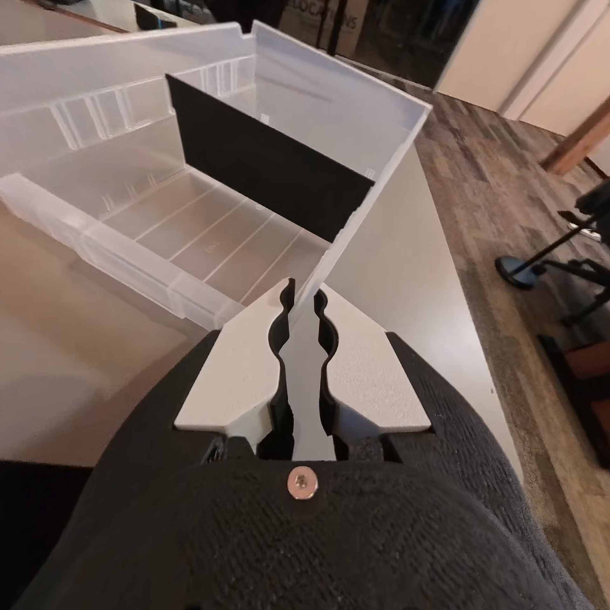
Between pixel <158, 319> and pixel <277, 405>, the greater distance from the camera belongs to pixel <158, 319>.
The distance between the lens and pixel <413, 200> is 35.3 cm.
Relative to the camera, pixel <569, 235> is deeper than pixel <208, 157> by 105.2 cm.
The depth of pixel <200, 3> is 250.2 cm.
